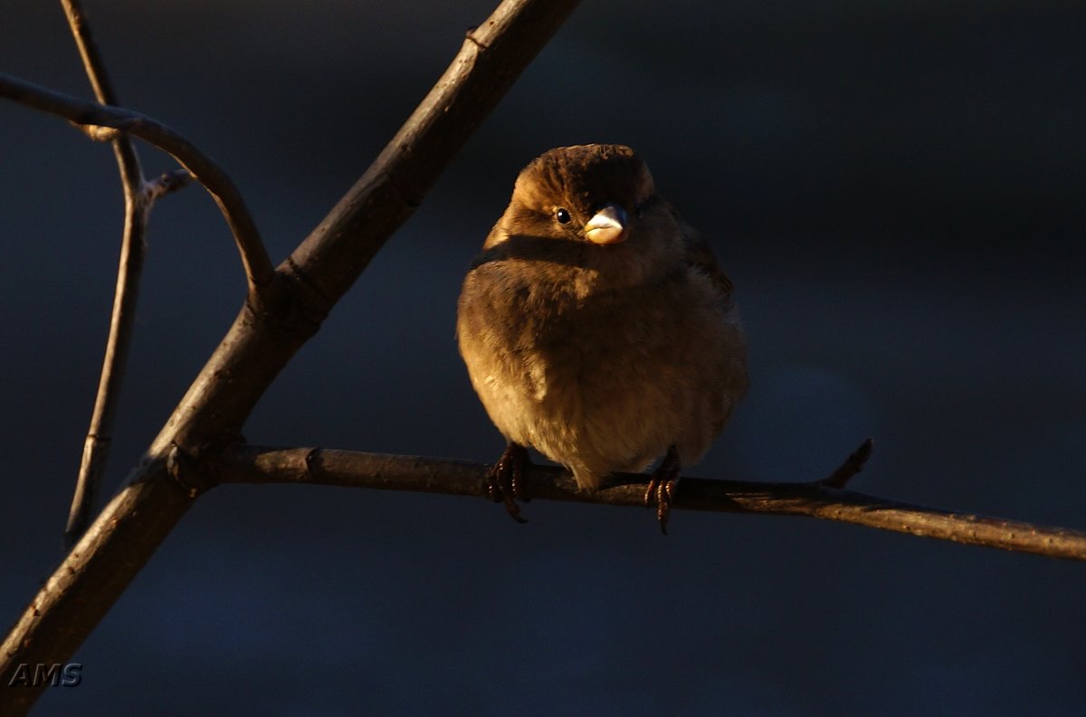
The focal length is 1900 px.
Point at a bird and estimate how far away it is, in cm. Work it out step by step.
Pixel: (599, 327)
Opposite edges: (570, 148), (664, 532)
Size in the image = √((664 − 570)² + (532 − 148)²) = 395 px
Physical size ≈ 10.5 cm
Distance from the camera = focal length × physical size / size in the image = 1900 × 10.5 / 395 = 50.5 cm
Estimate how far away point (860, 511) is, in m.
0.421
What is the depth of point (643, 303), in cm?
49.9
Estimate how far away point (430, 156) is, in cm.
44.1
